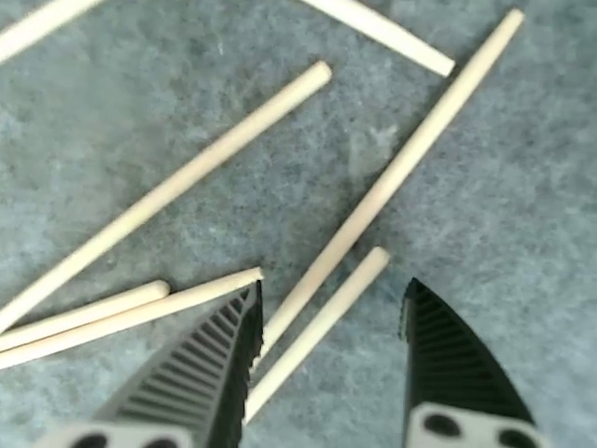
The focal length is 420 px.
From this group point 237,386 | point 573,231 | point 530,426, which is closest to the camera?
point 530,426

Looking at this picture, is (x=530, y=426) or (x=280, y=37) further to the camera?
(x=280, y=37)

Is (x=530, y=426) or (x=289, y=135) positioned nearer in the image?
(x=530, y=426)

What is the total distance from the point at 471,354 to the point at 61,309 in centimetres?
12.6

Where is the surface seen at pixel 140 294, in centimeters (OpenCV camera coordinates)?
(-4.9, 2.2, 13.2)

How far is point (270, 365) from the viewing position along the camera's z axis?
0.453 ft

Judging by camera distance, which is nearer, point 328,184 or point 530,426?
point 530,426

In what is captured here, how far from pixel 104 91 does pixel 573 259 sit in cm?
14.0

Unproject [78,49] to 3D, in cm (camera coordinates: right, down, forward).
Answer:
(-6.1, -4.9, 11.8)

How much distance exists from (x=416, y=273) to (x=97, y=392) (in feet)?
0.38

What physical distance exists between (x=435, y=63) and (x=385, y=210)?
0.04 m

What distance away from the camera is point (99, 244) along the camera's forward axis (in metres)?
0.13

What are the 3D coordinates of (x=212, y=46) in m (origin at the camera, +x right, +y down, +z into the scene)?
(-0.023, -0.048, 0.113)

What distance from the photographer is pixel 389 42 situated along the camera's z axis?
10.8 cm

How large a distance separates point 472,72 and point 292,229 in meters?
0.06

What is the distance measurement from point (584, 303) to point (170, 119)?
0.426 feet

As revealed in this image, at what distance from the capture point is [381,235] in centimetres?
12.2

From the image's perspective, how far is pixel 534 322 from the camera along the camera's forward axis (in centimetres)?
12.5

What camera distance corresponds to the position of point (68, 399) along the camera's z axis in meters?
0.15

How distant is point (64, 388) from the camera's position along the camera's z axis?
0.489 ft

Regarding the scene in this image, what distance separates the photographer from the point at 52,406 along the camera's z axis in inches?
5.98

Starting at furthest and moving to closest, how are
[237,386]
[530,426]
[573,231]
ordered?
1. [573,231]
2. [237,386]
3. [530,426]

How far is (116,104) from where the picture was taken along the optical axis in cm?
12.0
